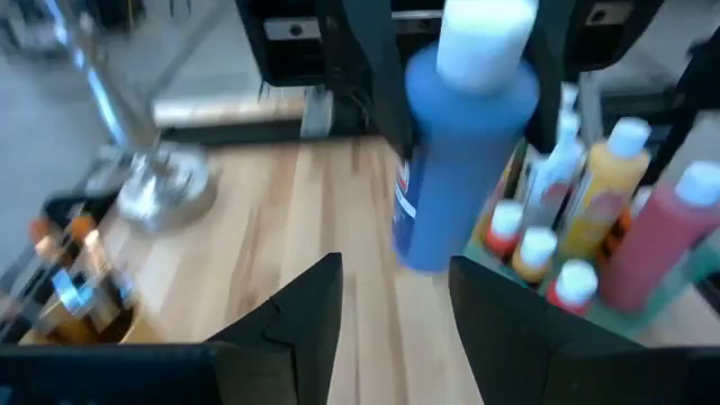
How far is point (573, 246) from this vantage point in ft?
1.337

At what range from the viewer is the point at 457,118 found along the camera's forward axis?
121 mm

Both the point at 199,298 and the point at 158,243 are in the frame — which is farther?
the point at 158,243

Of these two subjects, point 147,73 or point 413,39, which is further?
point 147,73

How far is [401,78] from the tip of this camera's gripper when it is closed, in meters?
0.070

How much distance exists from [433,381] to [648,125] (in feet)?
1.964

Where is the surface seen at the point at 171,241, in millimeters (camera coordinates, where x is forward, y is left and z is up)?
(477, 252, -47)

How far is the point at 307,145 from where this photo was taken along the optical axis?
62.0 centimetres

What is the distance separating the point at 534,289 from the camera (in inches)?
13.48

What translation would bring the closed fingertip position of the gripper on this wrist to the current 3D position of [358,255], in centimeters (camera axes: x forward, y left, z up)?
(33.3, 1.6, -4.1)

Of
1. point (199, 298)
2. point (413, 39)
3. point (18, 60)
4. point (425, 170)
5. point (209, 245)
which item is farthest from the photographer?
point (18, 60)

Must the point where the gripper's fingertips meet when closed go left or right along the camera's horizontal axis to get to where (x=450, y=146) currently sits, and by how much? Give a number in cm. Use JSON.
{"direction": "right", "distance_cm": 2.1}

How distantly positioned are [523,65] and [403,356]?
0.294m

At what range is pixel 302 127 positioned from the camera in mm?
626

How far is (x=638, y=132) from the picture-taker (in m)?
0.319

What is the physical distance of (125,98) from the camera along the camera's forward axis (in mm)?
418

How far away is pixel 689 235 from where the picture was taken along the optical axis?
11.36 inches

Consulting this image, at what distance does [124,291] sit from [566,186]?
1.379 feet

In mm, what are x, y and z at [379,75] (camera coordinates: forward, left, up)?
(133, -6, 47)

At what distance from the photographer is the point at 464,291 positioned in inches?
3.65

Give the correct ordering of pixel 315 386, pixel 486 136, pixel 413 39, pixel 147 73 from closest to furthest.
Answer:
pixel 315 386 → pixel 486 136 → pixel 413 39 → pixel 147 73

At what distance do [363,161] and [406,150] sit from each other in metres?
0.454

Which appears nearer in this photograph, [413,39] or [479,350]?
[479,350]

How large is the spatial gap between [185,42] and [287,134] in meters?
3.498

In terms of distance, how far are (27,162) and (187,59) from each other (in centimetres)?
149.1

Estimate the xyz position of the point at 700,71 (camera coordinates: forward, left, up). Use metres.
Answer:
(0.586, -0.547, 0.218)

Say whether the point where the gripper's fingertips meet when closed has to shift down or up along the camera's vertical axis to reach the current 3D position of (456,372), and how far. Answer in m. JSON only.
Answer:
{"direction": "down", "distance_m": 0.136}
